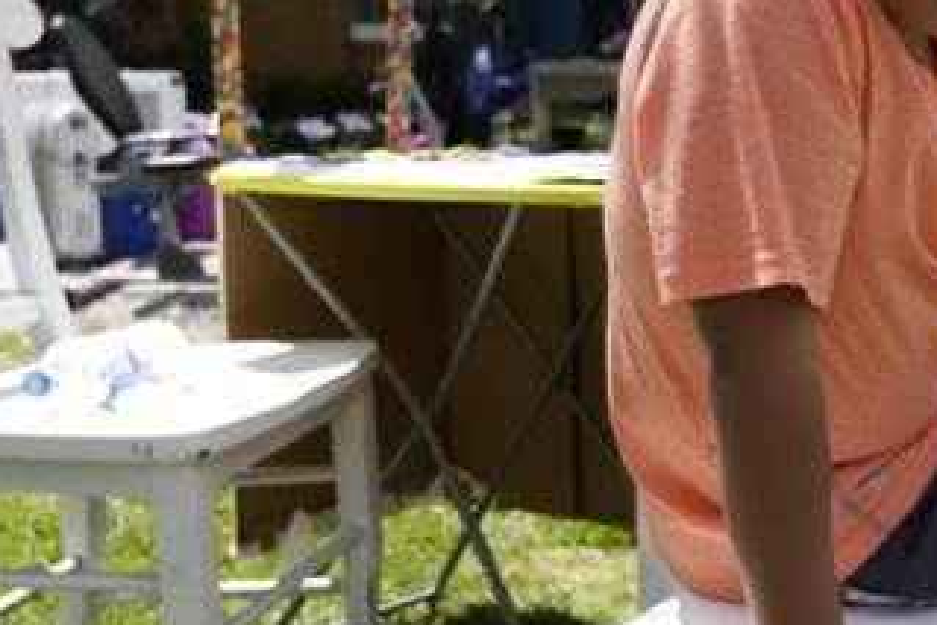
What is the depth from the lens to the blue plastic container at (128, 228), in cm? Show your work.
Opposite edges: (128, 189), (128, 259)
True size parallel to the image plane ≈ 34.2 cm
Size in the image = 259 − 189 = 70 px
Focal length ≈ 1700 px
Distance = focal length × true size / size in the image = 1700 × 34.2 / 70 = 830.6 cm
